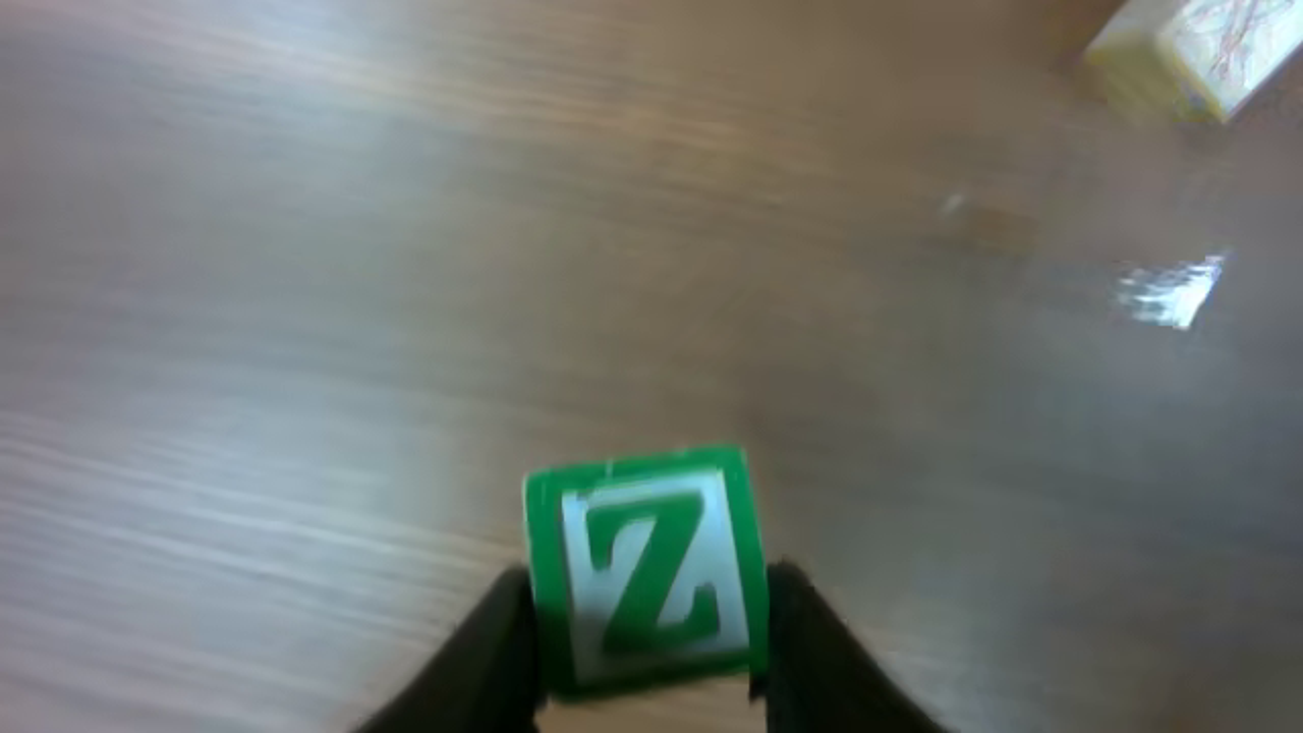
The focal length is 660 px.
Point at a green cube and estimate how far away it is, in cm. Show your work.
Pixel: (640, 522)
Opposite edges: (534, 587), (762, 557)
Size in the image = √((762 - 534)² + (587 - 557)²) = 230 px
Physical size ≈ 3.1 cm
Depth = focal length × physical size / size in the image = 660 × 3.1 / 230 = 8.9 cm
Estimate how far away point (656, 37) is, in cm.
17.9
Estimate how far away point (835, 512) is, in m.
0.22
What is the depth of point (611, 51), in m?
0.18
